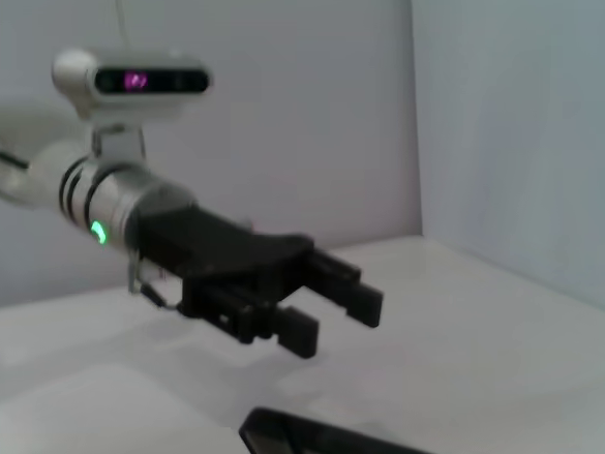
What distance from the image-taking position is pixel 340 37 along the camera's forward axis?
2.626 feet

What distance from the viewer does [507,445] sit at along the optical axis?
41.9 centimetres

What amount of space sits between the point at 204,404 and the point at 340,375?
113mm

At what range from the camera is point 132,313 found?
0.674 meters

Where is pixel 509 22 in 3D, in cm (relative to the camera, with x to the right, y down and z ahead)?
(21.2, -21.0, 64.4)

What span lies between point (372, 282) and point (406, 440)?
292 millimetres

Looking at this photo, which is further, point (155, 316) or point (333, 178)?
point (333, 178)

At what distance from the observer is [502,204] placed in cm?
70.4

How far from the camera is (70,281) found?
77.2cm

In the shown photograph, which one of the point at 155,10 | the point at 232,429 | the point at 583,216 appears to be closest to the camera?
the point at 232,429

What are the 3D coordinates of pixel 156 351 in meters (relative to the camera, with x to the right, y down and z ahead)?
(-0.136, 0.115, 0.586)

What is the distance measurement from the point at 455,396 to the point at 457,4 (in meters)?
0.456

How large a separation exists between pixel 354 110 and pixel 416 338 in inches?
14.17

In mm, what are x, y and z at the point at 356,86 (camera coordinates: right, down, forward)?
(70, -184, 819)

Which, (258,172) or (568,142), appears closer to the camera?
(568,142)

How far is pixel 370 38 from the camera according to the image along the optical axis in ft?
2.663

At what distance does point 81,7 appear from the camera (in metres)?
0.710

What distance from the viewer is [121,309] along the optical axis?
2.263 feet

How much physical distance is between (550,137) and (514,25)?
12.2cm

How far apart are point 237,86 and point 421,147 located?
0.850ft

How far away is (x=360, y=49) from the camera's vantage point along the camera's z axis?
81.1 cm

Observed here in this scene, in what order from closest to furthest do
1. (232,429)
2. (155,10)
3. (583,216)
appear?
1. (232,429)
2. (583,216)
3. (155,10)

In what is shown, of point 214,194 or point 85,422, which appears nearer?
point 85,422
